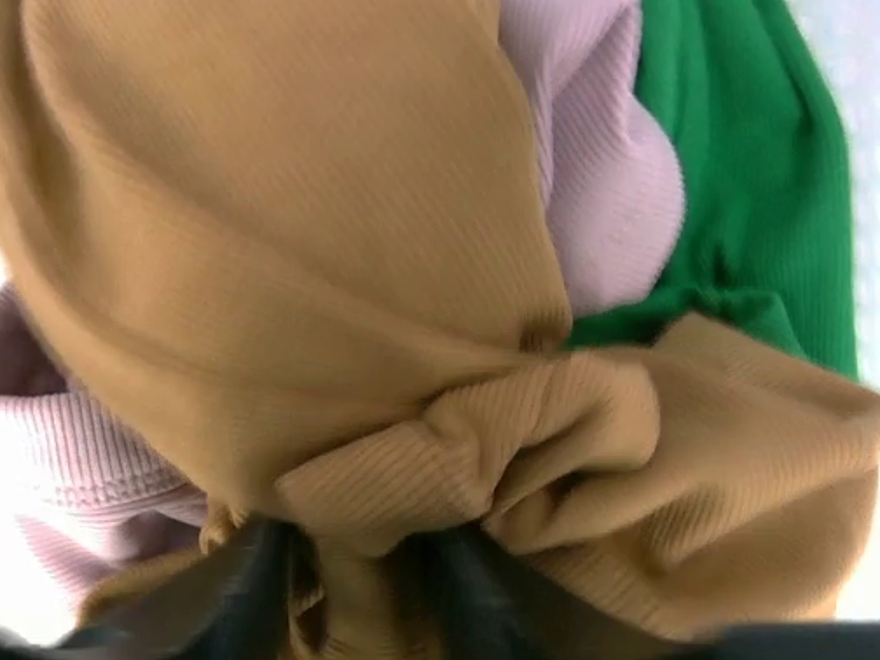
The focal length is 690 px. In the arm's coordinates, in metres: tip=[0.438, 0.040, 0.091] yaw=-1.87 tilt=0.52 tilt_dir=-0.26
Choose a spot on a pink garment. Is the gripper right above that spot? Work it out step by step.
Pink garment: at (589, 187)
Where the gripper would land: (360, 510)
Offset right in the picture ≈ 0.045 m
Offset up in the picture ≈ 0.066 m
Picture right, in the arm's axes = (cos(yaw), sin(yaw)) = (cos(-1.87), sin(-1.87)) = (-0.295, -0.956)
Picture up, in the arm's axes = (-sin(yaw), cos(yaw)) = (0.956, -0.295)
Move = offset right · picture right + offset up · picture up = 0.045 · (-0.295, -0.956) + 0.066 · (0.956, -0.295) = (0.050, -0.062) m
Target = tip + move = (0.438, 0.040) + (0.050, -0.062) = (0.488, -0.022) m
Distance to move = √(0.050² + (-0.062)²) = 0.080 m
Lined up (within 0.02 m)? 0.080 ≥ 0.02, so no
